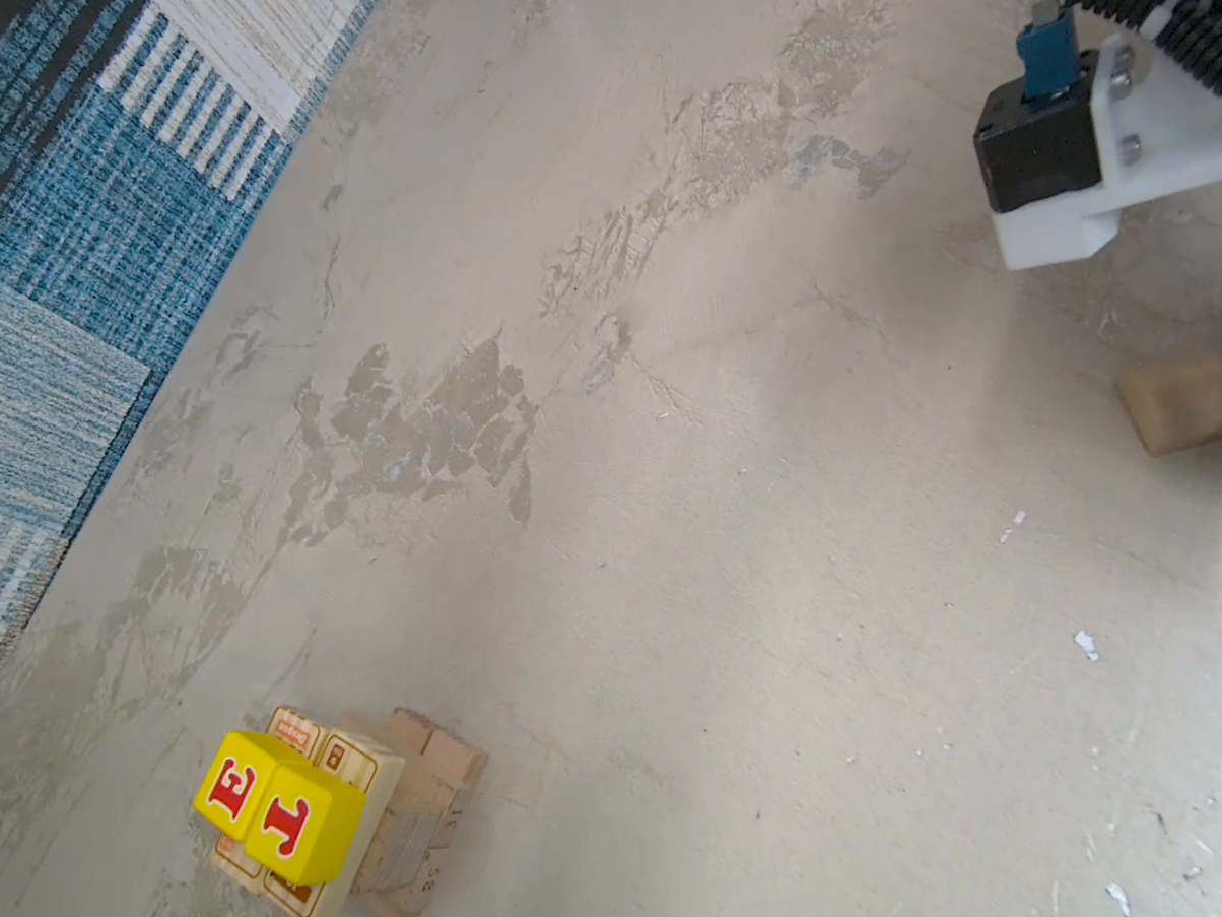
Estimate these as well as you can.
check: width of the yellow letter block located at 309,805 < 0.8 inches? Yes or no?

No.

